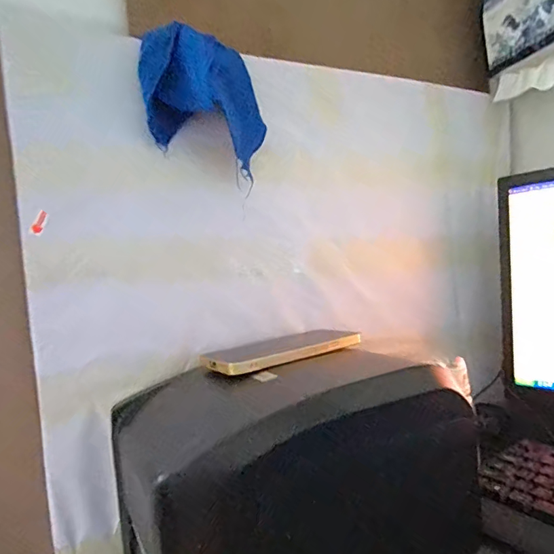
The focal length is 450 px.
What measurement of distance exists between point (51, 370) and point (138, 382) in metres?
0.08

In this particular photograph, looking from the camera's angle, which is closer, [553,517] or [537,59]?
[553,517]

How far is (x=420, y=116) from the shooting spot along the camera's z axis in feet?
2.10

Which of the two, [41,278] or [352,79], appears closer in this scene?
[41,278]

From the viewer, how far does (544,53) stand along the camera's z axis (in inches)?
24.54

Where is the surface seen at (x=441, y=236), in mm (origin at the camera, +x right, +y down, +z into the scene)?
(253, -62, 685)

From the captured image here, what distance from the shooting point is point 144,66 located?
42.4 cm

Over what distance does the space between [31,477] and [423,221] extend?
1.943 ft

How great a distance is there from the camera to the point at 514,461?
0.49 metres

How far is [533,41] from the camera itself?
63.0 cm

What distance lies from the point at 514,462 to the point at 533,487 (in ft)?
0.15

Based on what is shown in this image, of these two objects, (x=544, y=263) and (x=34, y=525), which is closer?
(x=34, y=525)

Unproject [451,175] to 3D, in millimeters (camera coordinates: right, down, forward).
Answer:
(265, -154, 675)

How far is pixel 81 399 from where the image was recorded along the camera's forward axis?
0.44 meters

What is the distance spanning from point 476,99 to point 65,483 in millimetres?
750

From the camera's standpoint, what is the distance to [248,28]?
628 millimetres

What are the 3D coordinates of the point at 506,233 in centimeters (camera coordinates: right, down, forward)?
(32.0, -6.1, 62.2)

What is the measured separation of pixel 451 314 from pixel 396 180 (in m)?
0.22

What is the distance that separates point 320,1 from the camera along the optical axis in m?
0.66

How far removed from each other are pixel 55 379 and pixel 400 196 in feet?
1.67

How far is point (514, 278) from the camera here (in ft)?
2.00
